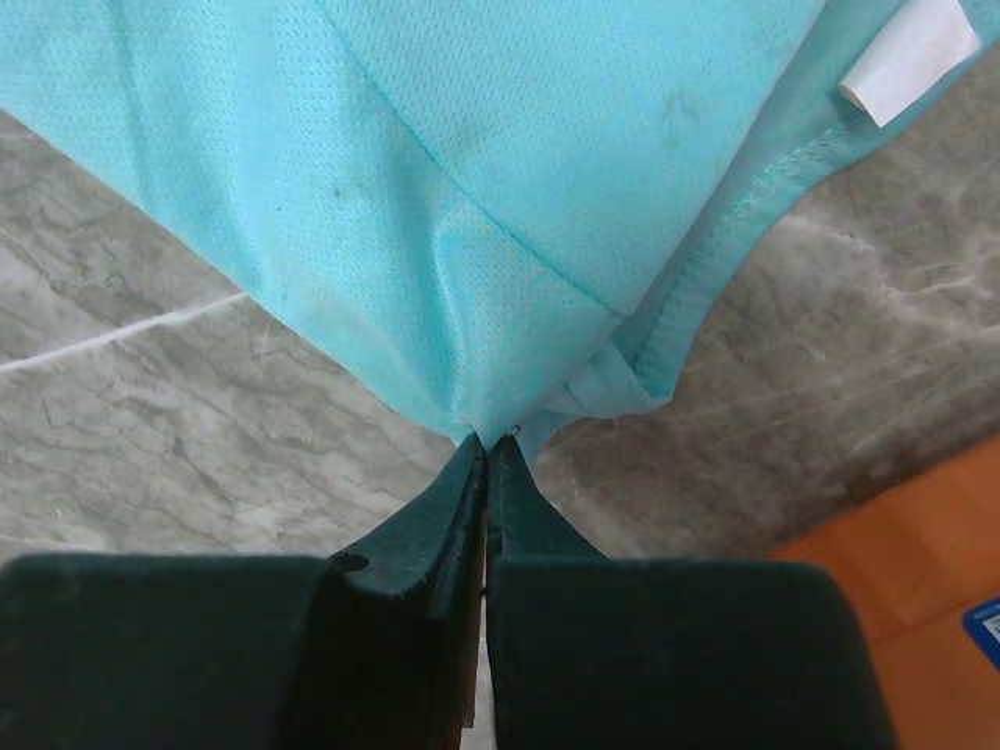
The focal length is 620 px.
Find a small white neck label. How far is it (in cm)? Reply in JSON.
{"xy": [914, 55], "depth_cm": 12.2}
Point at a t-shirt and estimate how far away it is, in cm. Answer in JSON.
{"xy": [469, 188], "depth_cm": 12.5}
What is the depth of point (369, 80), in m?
0.12
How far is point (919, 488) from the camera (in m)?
0.17
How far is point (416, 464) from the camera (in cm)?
18.6
